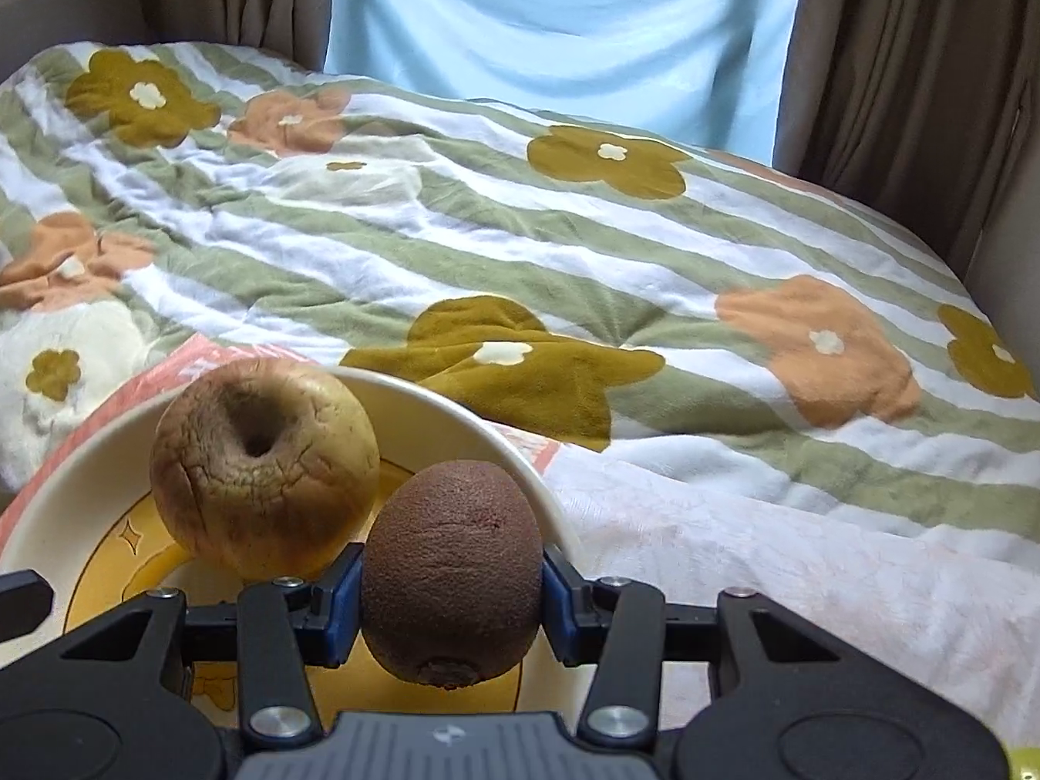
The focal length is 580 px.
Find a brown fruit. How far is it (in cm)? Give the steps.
Position in the image: (454, 545)
Edges: (363, 569), (540, 578)
Apparent size = √((540 - 363)² + (578 - 569)²) = 177 px
True size ≈ 3.9 cm
Depth = focal length · true size / apparent size = 580 · 3.9 / 177 = 12.8 cm
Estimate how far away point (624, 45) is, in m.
1.076
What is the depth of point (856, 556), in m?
0.207
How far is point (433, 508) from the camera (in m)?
0.129
